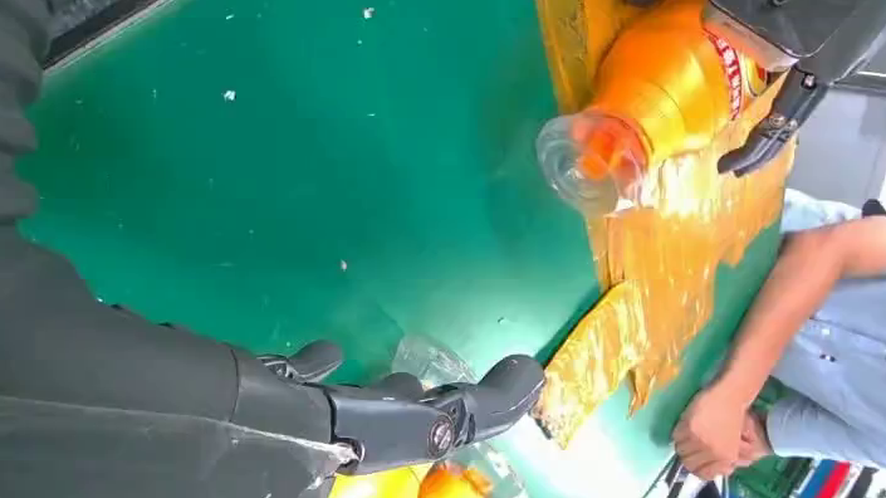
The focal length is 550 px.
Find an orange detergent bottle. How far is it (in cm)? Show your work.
Position in the image: (679, 82)
Edges: (617, 37), (705, 145)
Size in the image = sqrt((705 - 617)^2 + (145 - 37)^2) = 139 px
Actual size: about 7.7 cm
Distance from the camera = focal length * actual size / size in the image = 550 * 7.7 / 139 = 30.5 cm
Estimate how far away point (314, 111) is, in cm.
21.3
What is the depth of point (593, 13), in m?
0.29
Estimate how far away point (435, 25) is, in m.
0.23
